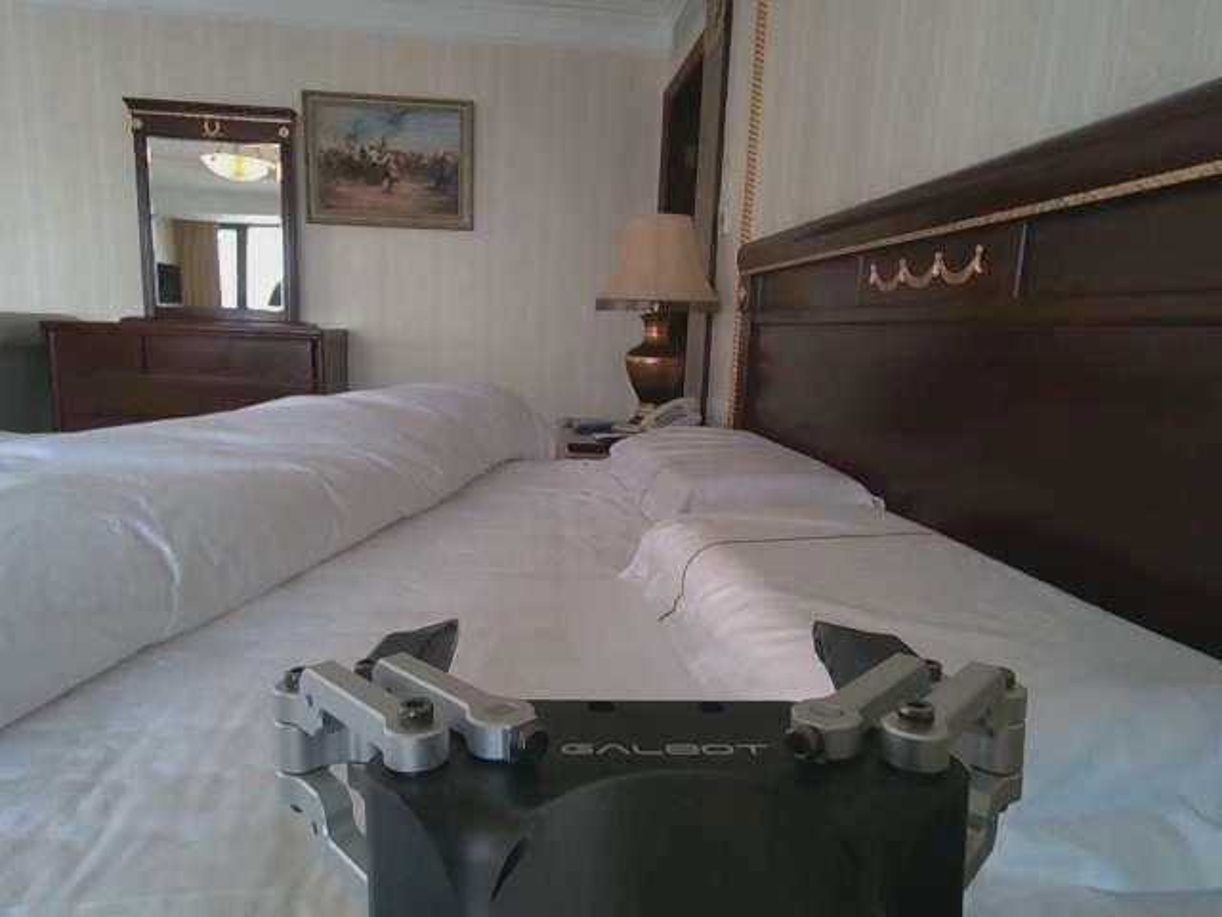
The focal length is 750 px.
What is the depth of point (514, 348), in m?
3.89
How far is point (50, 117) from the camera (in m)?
3.44
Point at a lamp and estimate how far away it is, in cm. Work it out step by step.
Pixel: (659, 277)
Endpoints: (630, 220), (681, 382)
Apparent size = √((681 - 630)² + (382 - 220)²) = 170 px
Actual size ≈ 58.5 cm
Distance = focal length · actual size / apparent size = 750 · 58.5 / 170 = 258.1 cm
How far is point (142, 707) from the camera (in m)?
0.69
